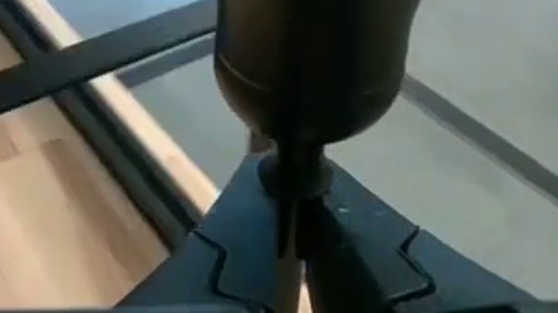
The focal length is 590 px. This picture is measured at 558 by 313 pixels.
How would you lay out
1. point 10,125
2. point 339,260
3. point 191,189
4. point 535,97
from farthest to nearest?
point 535,97 > point 10,125 > point 191,189 > point 339,260

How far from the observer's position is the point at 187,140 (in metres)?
1.516

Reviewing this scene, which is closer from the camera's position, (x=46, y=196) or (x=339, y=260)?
(x=339, y=260)

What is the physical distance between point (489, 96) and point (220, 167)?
2.649 ft

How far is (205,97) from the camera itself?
1.625m

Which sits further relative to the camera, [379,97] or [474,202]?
[474,202]

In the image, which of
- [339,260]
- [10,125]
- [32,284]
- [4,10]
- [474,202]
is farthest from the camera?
[474,202]

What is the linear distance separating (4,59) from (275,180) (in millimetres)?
347

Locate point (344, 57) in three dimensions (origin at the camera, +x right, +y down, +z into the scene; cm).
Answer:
(0.8, -1.3, 7.7)

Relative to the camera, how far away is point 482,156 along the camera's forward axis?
61.53 inches

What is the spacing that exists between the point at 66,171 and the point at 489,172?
1359 millimetres

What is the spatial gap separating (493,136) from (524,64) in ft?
1.205

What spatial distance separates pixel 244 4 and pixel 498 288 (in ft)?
0.143

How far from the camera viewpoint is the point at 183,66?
170.5 centimetres

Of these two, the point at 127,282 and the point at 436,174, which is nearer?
the point at 127,282

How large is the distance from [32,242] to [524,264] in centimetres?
125.3

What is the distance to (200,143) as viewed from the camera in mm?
1517

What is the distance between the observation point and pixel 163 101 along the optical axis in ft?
5.252

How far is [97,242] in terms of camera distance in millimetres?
295

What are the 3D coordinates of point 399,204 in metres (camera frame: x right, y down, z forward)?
(0.278, 0.106, 1.429)

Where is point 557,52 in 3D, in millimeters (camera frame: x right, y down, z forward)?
(873, -331, 1902)

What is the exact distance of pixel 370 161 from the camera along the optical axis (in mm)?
1512

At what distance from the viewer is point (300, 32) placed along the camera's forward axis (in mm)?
74
